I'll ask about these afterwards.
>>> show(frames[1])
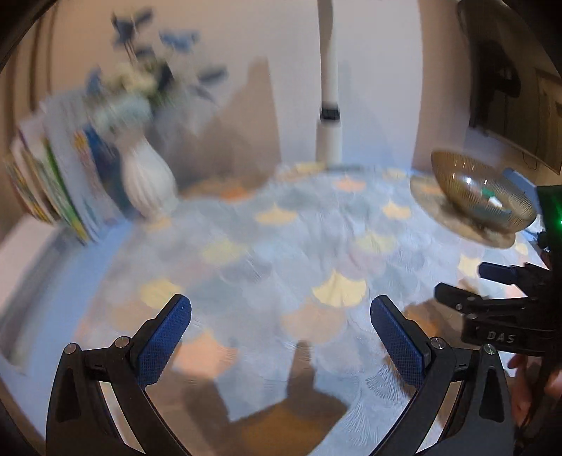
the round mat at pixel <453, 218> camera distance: 12 inches
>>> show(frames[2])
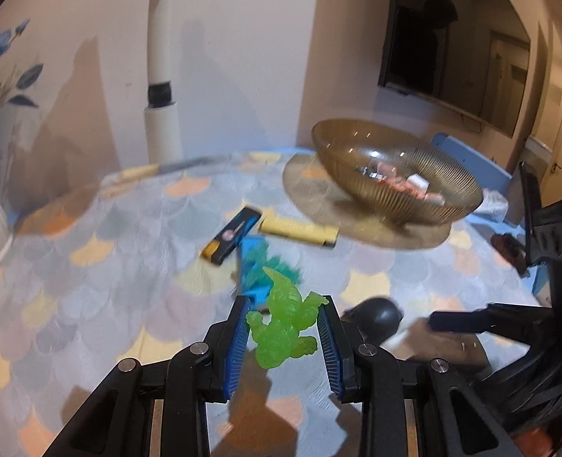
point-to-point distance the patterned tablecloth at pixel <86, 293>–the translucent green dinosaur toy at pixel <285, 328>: 8 inches
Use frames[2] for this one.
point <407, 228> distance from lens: 11 inches
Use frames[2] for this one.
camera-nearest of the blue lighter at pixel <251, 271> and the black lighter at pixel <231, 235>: the blue lighter
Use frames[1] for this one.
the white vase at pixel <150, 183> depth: 12 inches
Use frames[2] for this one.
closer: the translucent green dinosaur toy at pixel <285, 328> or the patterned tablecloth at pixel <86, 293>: the translucent green dinosaur toy
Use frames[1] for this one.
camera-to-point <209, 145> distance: 16 inches
